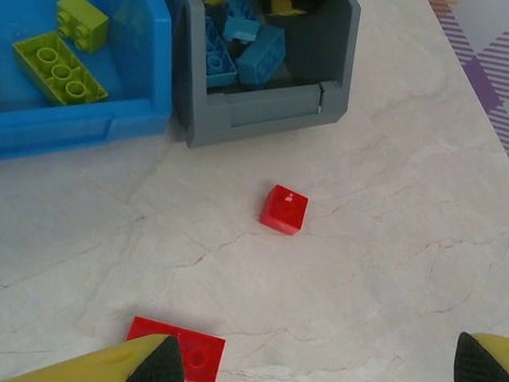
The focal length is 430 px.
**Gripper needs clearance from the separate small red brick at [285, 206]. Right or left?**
Right.

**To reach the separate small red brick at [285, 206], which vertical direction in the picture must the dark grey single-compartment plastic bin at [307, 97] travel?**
Down.

